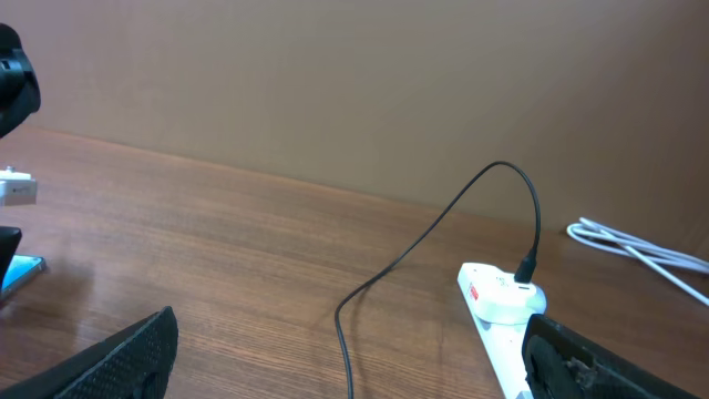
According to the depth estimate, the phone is 13.7 inches from the camera.
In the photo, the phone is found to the left of the gripper.
